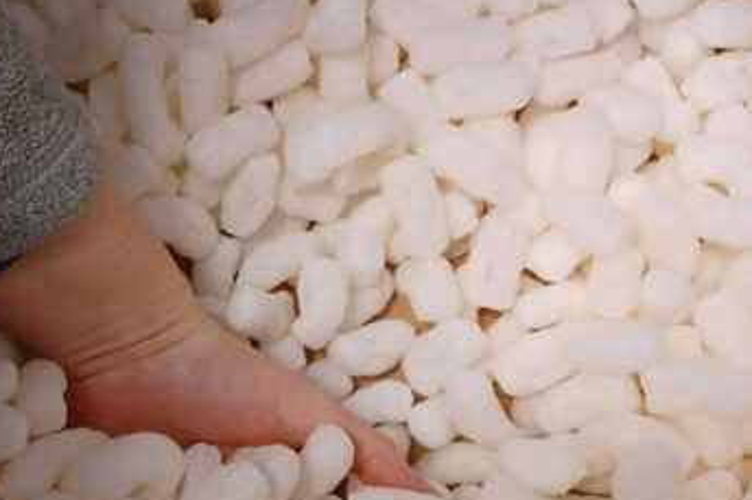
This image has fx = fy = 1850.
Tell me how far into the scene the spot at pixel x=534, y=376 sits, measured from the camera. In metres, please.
0.591

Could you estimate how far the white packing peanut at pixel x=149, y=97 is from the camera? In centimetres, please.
62.8

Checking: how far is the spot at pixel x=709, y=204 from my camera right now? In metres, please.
0.604

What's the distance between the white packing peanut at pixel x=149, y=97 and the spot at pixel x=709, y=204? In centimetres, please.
18.8

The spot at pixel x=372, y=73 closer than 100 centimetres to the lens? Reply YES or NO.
YES

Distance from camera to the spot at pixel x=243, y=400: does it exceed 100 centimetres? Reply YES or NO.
NO

